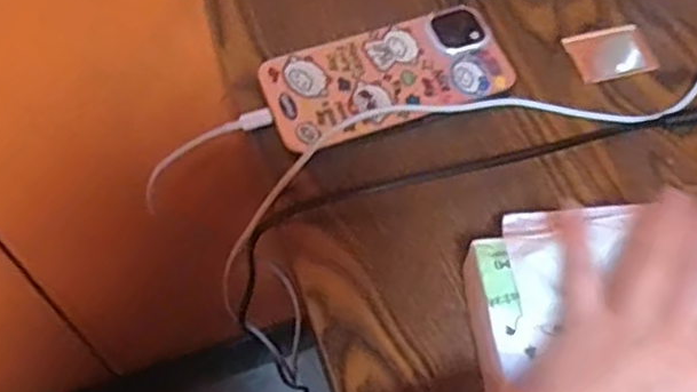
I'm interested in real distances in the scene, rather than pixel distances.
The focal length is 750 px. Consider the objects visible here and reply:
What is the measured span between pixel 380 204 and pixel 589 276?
0.407 ft

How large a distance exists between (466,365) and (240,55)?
223 millimetres

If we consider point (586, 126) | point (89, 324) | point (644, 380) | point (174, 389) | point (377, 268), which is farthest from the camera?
point (174, 389)

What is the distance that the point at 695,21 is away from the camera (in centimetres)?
47.9

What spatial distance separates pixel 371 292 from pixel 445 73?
142 millimetres

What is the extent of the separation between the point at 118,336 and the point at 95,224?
169 mm

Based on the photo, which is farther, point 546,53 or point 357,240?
point 546,53

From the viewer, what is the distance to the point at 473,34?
1.502ft

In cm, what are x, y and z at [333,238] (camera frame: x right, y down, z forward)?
(-0.8, 2.2, 40.1)

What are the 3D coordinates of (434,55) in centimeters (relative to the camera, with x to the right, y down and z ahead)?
(5.2, -8.5, 45.1)

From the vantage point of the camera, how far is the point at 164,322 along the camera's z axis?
2.700ft

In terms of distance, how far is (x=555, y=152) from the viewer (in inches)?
16.91

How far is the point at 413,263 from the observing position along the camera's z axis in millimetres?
395

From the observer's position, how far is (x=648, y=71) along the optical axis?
1.498 feet

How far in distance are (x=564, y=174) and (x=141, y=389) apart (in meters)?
0.812

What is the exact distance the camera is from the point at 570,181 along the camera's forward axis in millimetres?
422

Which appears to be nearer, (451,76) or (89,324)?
(451,76)

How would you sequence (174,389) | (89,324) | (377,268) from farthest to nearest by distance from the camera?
(174,389) > (89,324) > (377,268)

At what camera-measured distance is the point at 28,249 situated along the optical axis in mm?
661

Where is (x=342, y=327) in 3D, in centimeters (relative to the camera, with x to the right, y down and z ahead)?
(-0.3, 6.6, 38.2)

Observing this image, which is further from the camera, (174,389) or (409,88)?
(174,389)

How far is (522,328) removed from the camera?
0.338 metres

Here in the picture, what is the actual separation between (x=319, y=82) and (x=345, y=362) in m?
0.165
